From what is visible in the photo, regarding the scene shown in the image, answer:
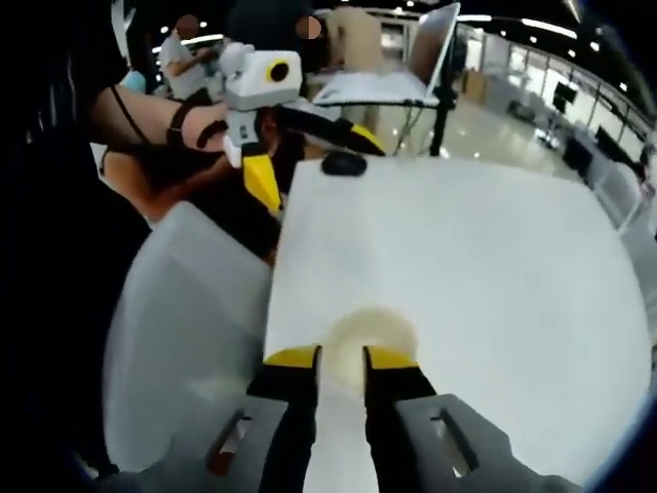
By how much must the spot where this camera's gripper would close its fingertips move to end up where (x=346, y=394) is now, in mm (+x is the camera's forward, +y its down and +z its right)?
(80, 109, -4)

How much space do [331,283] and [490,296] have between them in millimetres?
237

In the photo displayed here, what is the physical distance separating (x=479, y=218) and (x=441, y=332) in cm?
24.0

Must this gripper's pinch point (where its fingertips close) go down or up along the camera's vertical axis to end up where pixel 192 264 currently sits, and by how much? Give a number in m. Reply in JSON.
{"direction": "up", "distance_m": 0.039}

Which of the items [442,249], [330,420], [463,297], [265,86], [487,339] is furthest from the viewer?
[442,249]

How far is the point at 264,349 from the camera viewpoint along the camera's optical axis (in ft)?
0.804

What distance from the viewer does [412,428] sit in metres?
0.047

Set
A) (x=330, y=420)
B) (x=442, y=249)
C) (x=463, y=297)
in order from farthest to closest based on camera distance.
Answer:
1. (x=442, y=249)
2. (x=463, y=297)
3. (x=330, y=420)

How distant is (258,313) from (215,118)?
0.260 meters

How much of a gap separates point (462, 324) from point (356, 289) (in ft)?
0.503

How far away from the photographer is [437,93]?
427mm

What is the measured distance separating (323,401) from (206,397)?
13.9 cm

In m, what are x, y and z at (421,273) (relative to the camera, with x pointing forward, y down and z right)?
(0.295, 0.034, 0.116)

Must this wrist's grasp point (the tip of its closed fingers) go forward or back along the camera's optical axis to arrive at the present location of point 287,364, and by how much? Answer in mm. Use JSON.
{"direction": "back", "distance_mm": 37}

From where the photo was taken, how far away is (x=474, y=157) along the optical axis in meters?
1.970

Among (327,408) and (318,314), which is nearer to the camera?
(327,408)

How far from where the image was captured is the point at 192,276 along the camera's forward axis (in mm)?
198

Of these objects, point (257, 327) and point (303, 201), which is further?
point (303, 201)

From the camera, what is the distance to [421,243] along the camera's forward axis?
325 millimetres

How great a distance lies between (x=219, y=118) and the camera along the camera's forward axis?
0.190 meters

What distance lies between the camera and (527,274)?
0.272 meters

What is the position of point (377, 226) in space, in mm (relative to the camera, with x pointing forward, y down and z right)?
(351, -38, 60)

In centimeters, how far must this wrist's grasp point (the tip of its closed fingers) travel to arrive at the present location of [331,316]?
14.5

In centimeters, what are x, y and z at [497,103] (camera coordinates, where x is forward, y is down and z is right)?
(282.9, -304.7, 325.6)

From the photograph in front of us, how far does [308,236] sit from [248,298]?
13.6cm

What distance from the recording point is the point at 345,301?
27.9cm

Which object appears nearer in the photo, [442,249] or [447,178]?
[442,249]
